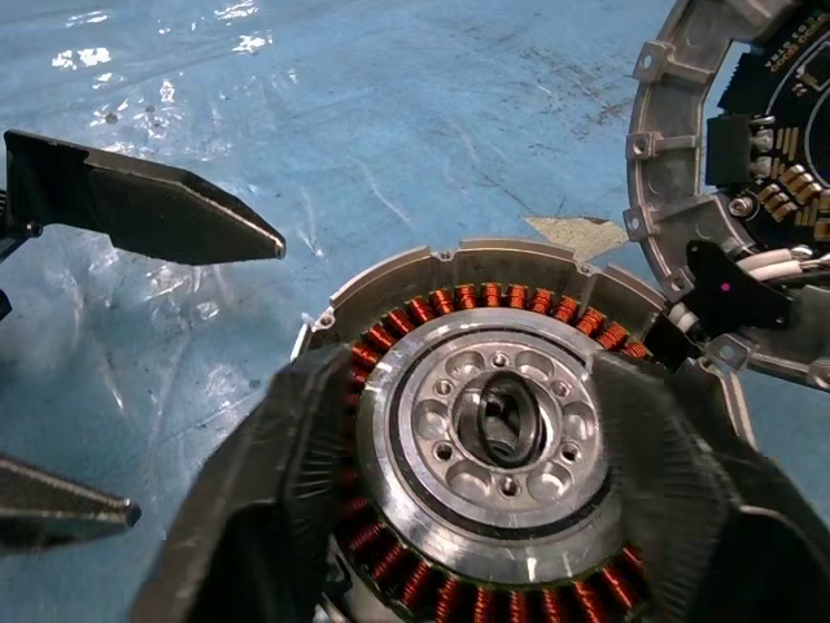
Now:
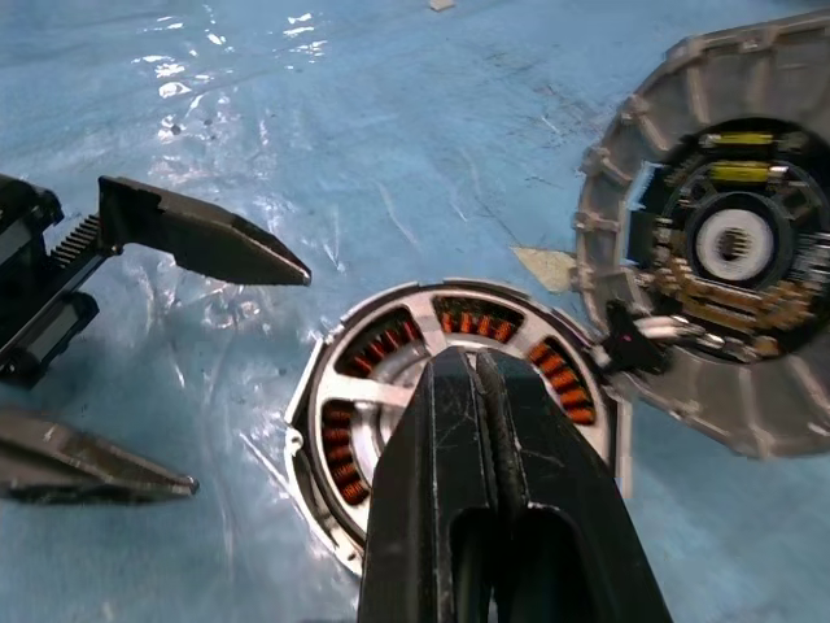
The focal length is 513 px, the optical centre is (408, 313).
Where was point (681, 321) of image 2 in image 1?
[803, 252]
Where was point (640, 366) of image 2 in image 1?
[748, 322]
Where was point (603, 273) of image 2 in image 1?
[677, 208]
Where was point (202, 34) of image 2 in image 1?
[141, 24]
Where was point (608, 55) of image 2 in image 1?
[594, 21]
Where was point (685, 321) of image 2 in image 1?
[808, 251]
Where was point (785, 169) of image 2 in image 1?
out of view
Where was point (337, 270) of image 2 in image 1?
[316, 256]
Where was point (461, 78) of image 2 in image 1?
[437, 51]
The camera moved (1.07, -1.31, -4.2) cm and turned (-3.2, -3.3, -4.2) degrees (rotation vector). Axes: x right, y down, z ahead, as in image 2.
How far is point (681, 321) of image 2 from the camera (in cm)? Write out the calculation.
Match in image 1: (803, 252)
Lens distortion: small
With the camera's turn undone = (803, 252) rotated by (3.2, 3.3, 4.2) degrees = (860, 251)
Disparity in x = 860 - 681 = 179 px
Pixels from centre = 860 - 408 = 452 px
Depth = (focal length * move right - pixels from centre * move ahead) / disparity = (513 * 1.07 - 452 * (-4.2)) / 179 = (548.91 - (-1898.4)) / 179 = 2447.31 / 179 = 13.7 cm
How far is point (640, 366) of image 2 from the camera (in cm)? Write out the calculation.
Match in image 1: (748, 322)
Lens distortion: small
With the camera's turn undone = (748, 322) rotated by (3.2, 3.3, 4.2) degrees = (791, 320)
Disparity in x = 791 - 640 = 151 px
Pixels from centre = 791 - 408 = 383 px
Depth = (focal length * move right - pixels from centre * move ahead) / disparity = (513 * 1.07 - 383 * (-4.2)) / 151 = (548.91 - (-1608.6)) / 151 = 2157.51 / 151 = 14.3 cm
